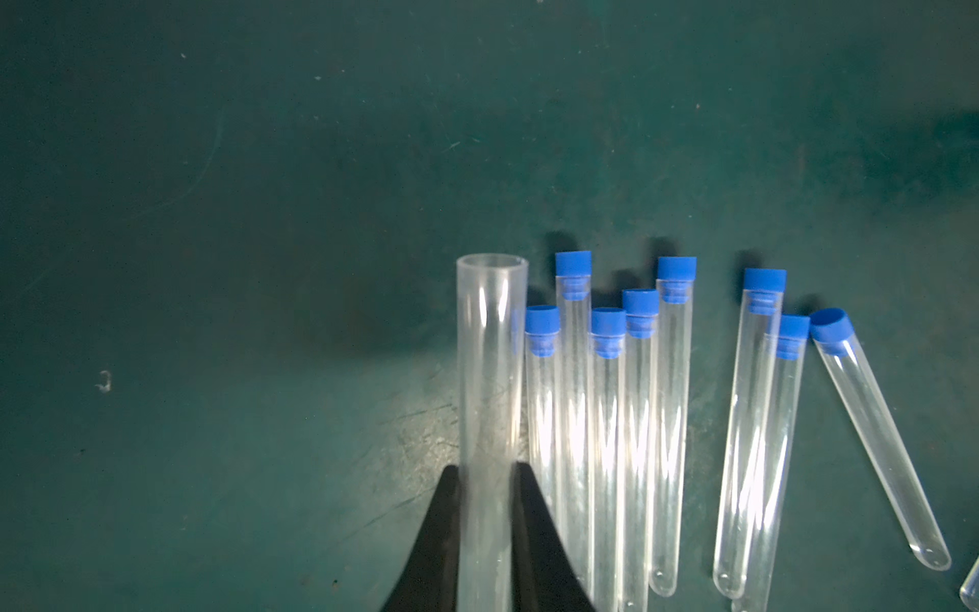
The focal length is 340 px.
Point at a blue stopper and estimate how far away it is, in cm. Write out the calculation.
Position in the image: (607, 317)
Endpoints: (609, 308), (609, 358)
Apparent size = 358 − 308 = 50 px
Real size ≈ 2.2 cm
Depth = focal length × real size / apparent size = 340 × 2.2 / 50 = 15.0 cm
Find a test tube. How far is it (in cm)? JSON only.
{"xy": [841, 351], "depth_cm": 17.0}
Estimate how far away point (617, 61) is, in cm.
14.8
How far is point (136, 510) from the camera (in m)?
0.14
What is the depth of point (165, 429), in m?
0.14
